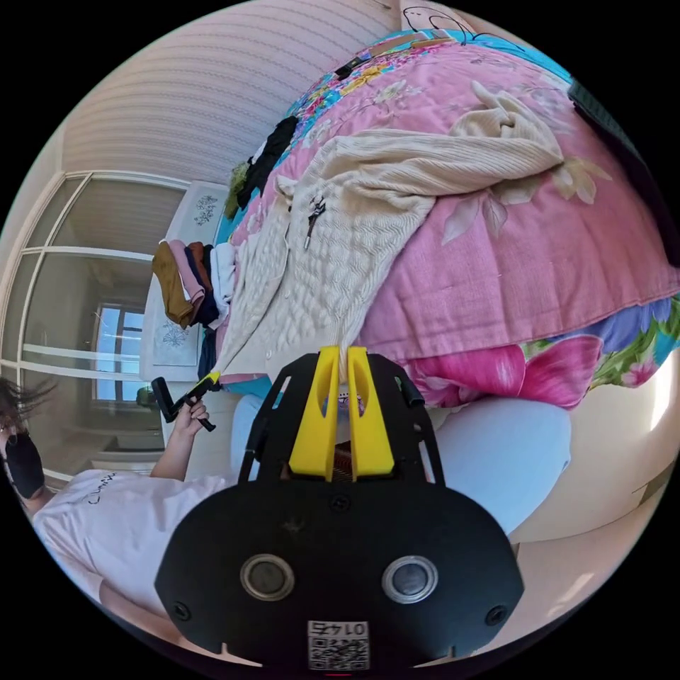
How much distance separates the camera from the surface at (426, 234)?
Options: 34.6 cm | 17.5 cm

17.5 cm

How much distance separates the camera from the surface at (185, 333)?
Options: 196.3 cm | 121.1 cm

121.1 cm

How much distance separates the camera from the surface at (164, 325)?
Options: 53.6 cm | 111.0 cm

111.0 cm

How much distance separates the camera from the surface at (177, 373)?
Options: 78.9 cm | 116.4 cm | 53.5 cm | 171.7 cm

116.4 cm

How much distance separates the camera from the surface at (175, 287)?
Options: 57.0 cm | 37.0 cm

57.0 cm

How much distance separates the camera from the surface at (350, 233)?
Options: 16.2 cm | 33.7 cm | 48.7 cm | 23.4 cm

23.4 cm

